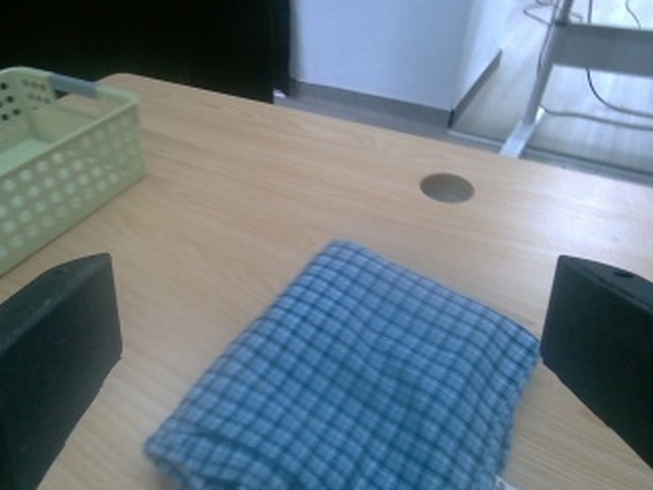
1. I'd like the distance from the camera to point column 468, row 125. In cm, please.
175.2 centimetres
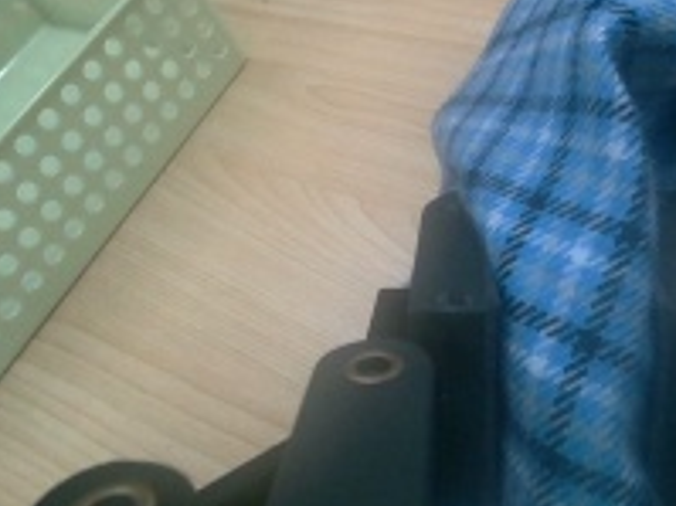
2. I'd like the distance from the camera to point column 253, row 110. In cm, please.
40.8 centimetres
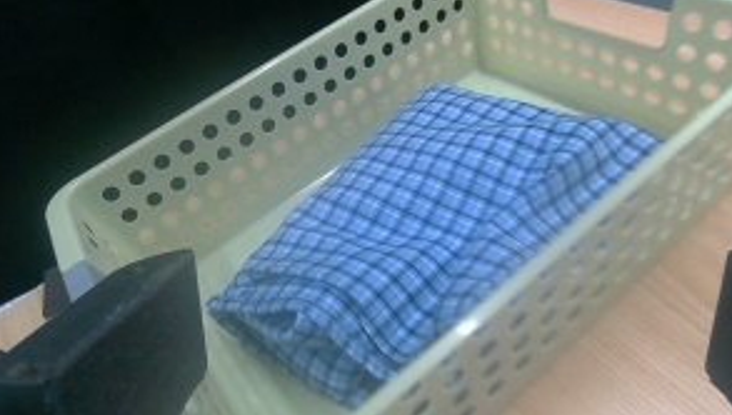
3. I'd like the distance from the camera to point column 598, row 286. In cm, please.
20.9 centimetres
